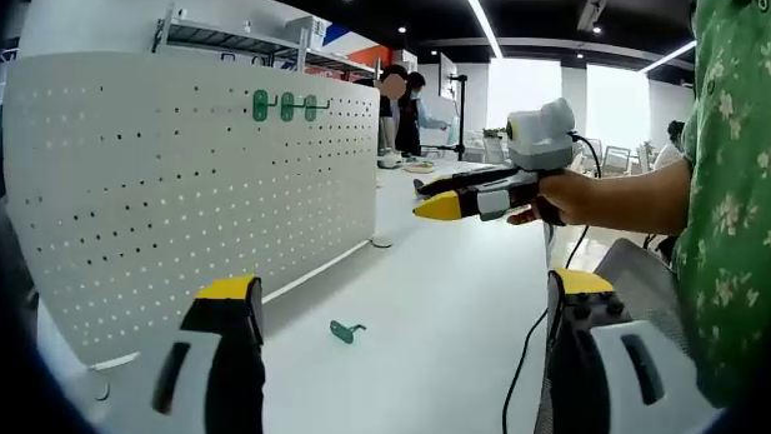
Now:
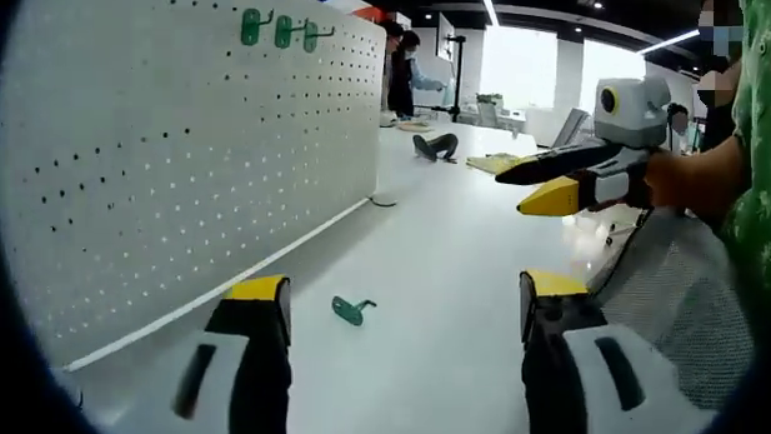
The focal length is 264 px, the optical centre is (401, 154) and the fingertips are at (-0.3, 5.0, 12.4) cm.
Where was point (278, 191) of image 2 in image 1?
[276, 242]
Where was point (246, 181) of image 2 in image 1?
[249, 233]
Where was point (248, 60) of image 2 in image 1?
[258, 133]
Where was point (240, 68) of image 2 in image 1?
[253, 140]
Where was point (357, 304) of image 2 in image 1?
[350, 327]
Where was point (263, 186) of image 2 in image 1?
[263, 237]
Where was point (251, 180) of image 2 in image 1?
[253, 232]
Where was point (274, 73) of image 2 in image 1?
[280, 141]
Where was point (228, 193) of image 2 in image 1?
[234, 242]
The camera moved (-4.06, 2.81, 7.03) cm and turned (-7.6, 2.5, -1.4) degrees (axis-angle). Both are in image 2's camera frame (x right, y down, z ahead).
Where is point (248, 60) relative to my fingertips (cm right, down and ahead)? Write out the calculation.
Match in image 1: (258, 133)
Lens distortion: too large to triangulate
Depth ≈ 24.8 cm
Right of the camera ≈ -17.3 cm
Down from the camera ≈ -10.5 cm
Offset = (right, down, depth) - fingertips = (-17.3, -10.5, 24.8) - (-0.3, 5.0, 12.4) = (-17.0, -15.5, 12.4) cm
Would the fingertips close on that exact spot? no
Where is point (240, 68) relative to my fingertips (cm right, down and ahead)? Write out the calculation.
Match in image 1: (253, 140)
Lens distortion: too large to triangulate
Depth ≈ 24.1 cm
Right of the camera ≈ -17.7 cm
Down from the camera ≈ -9.5 cm
Offset = (right, down, depth) - fingertips = (-17.7, -9.5, 24.1) - (-0.3, 5.0, 12.4) = (-17.4, -14.5, 11.7) cm
Would the fingertips close on that exact spot? no
